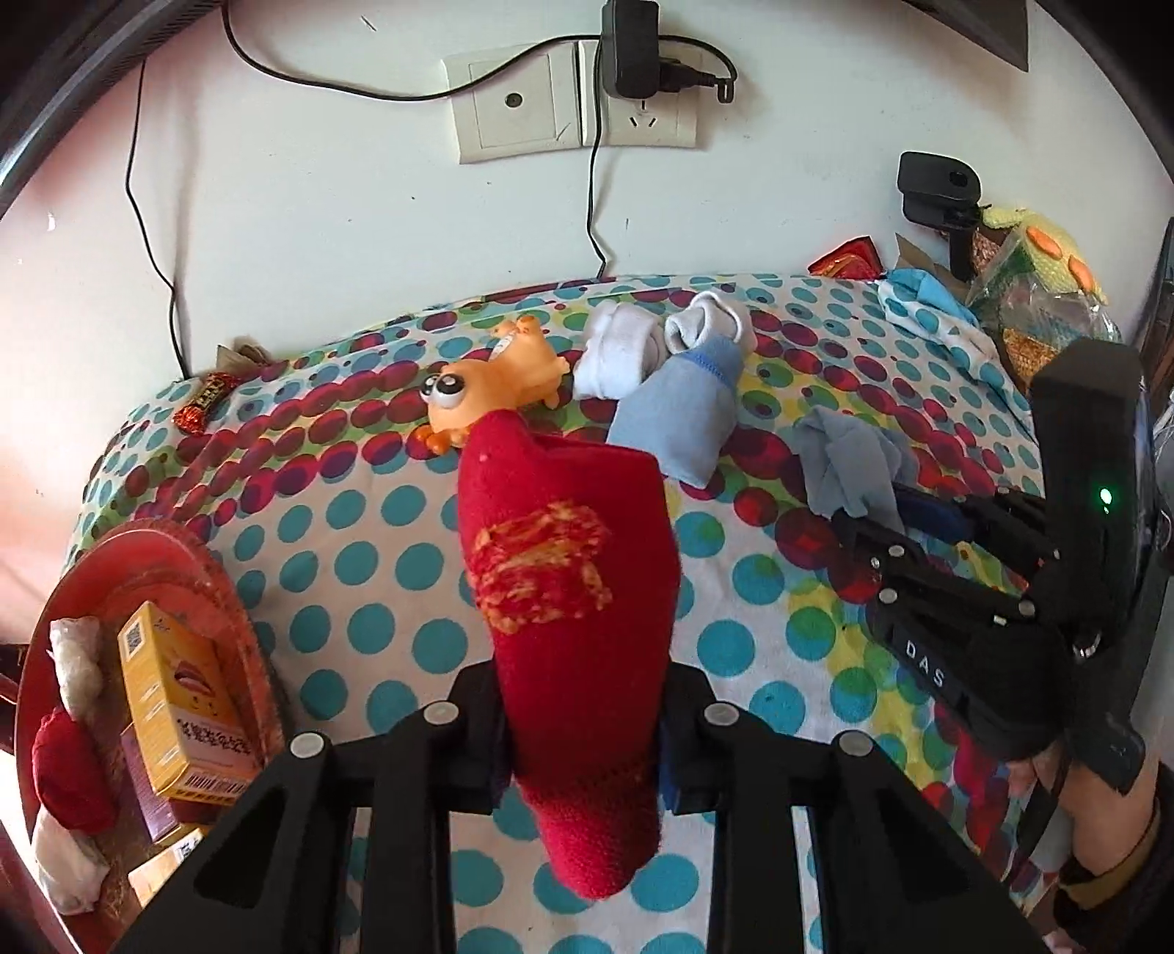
**Question:** Report the point-to-point distance between the polka-dot cloth at pixel (328, 514) and the red sock at pixel (569, 544). No need to be exact. Tell me briefly.
**Answer:** Roughly 18 centimetres in a straight line.

**Question:** What's the grasp width for the red sock at pixel (569, 544)? No need to be exact. Answer in a sentence.
**Answer:** It measures about 4 centimetres.

**Question:** Of the red sock at pixel (569, 544) and the polka-dot cloth at pixel (328, 514), which one is farther from the camera? Tell me briefly.
**Answer:** Farther: the polka-dot cloth

